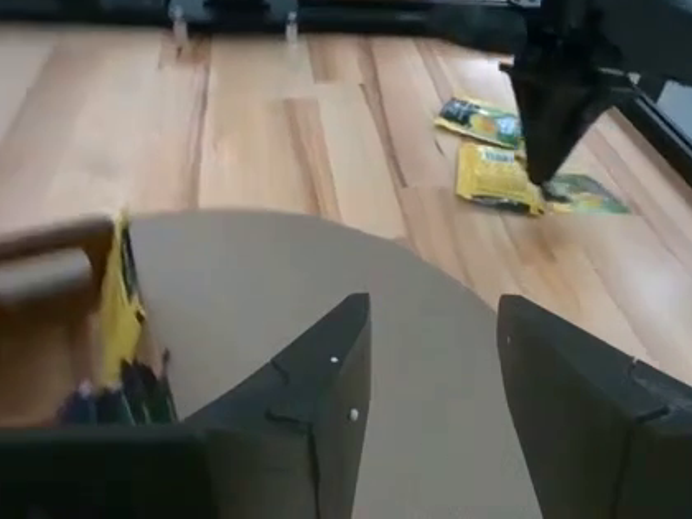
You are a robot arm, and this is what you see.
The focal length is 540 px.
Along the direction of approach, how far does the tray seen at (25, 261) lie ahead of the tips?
11.6 centimeters

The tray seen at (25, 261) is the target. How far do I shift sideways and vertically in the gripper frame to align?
left 17.1 centimeters and down 4.1 centimeters

